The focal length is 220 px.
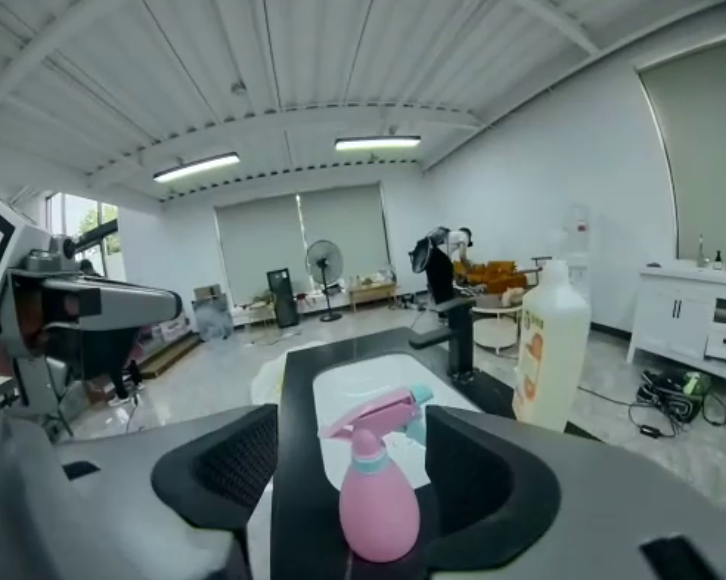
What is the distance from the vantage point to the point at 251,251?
3.72 meters

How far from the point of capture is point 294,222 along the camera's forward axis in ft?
12.58

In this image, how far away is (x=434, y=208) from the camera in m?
4.20

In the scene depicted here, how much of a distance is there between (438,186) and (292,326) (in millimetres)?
3668

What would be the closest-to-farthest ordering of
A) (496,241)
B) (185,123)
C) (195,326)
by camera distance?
1. (185,123)
2. (496,241)
3. (195,326)

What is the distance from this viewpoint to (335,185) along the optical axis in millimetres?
3858

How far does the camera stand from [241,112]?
5.817 feet

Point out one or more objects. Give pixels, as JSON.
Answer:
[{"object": "spray bottle", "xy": [378, 511]}]

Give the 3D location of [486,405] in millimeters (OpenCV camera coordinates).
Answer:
(244, 226, 378)

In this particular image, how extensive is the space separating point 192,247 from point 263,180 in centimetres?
176.1

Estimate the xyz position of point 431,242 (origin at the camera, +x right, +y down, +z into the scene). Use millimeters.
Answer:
(743, -512, 2333)

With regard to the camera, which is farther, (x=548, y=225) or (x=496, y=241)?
(x=496, y=241)

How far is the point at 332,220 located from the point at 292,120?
2.10m

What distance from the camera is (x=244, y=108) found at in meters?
1.72

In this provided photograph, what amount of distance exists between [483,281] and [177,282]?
16.755 ft

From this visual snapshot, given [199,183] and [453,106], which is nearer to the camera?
[453,106]

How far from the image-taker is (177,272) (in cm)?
337.2

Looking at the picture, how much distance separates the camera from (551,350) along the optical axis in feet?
0.73
